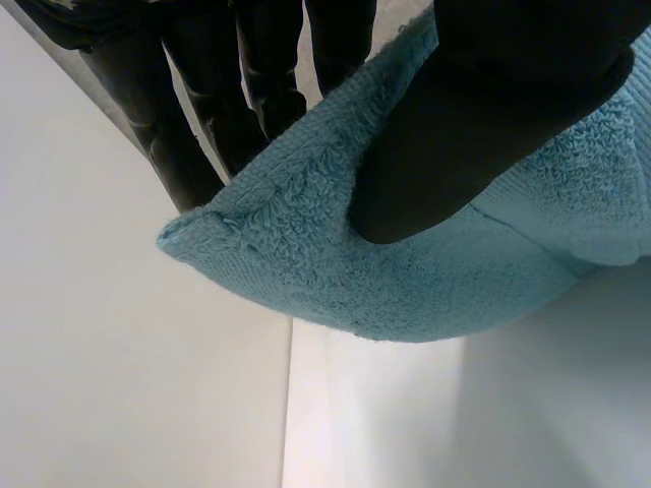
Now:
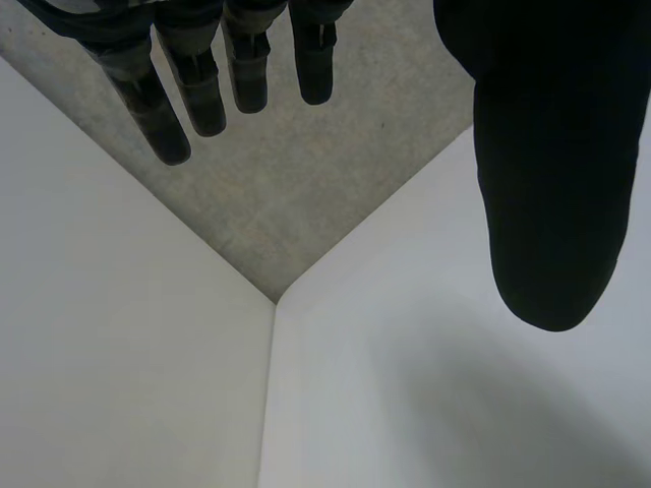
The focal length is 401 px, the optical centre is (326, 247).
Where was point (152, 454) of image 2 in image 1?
[168, 456]
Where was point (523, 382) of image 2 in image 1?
[622, 382]
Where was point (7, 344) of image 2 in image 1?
[18, 316]
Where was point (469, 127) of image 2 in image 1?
hidden
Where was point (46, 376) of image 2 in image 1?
[58, 356]
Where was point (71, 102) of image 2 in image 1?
[98, 88]
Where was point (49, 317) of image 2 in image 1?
[64, 294]
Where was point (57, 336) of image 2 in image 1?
[72, 314]
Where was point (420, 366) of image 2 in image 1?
[479, 367]
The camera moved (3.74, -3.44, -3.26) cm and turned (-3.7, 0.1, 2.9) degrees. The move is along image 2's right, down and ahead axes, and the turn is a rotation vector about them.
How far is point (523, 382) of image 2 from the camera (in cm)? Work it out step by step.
Same point in image 1: (622, 382)
Lens distortion: small
Corrected for the turn = (622, 382) rotated by (3.7, -0.1, -2.9) degrees = (621, 339)
Parallax in x = 621 - 523 = 98 px
Pixels from centre = 621 - 326 = 295 px
Depth = (focal length * move right - pixels from centre * move ahead) / parallax = (401 * 3.74 - 295 * (-3.26)) / 98 = (1499.74 - (-961.7)) / 98 = 2461.44 / 98 = 25.1 cm
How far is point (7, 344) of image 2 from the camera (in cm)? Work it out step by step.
Same point in image 1: (18, 316)
Lens distortion: small
Corrected for the turn = (18, 316) rotated by (3.7, -0.1, -2.9) degrees = (23, 305)
Parallax in y = 305 - 344 = -39 px
Pixels from centre = 305 - 247 = 58 px
Depth = (focal length * move down - pixels from centre * move ahead) / parallax = (401 * (-3.44) - 58 * (-3.26)) / (-39) = (-1379.44 - (-189.08)) / (-39) = -1190.36 / (-39) = 30.5 cm
